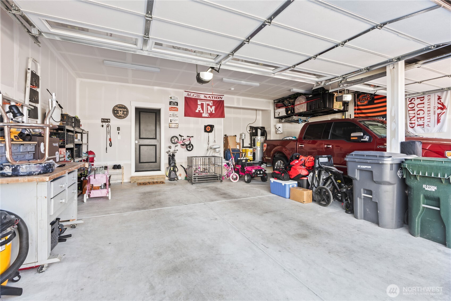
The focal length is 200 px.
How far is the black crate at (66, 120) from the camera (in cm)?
383.0
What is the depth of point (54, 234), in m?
2.10
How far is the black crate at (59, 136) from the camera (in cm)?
363.9
